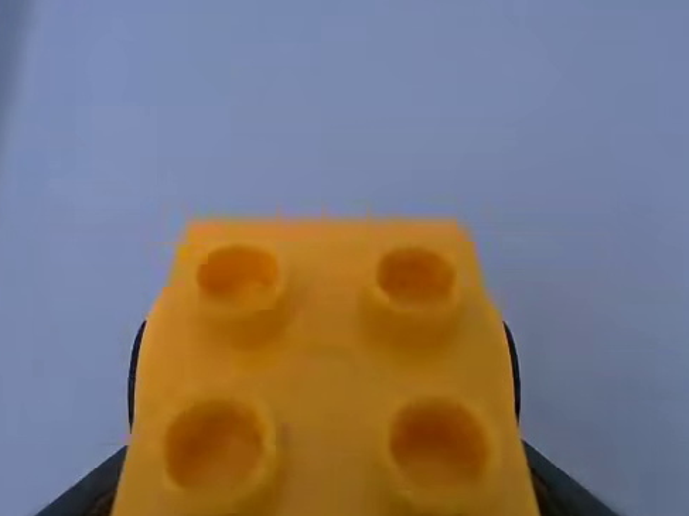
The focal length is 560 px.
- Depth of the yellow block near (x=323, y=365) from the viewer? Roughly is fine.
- About 7 cm.
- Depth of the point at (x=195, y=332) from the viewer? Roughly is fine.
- About 7 cm.
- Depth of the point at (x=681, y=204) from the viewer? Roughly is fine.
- About 15 cm.
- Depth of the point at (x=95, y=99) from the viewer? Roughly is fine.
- About 15 cm.
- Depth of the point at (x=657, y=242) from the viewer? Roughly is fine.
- About 15 cm.
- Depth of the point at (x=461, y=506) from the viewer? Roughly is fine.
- About 6 cm.
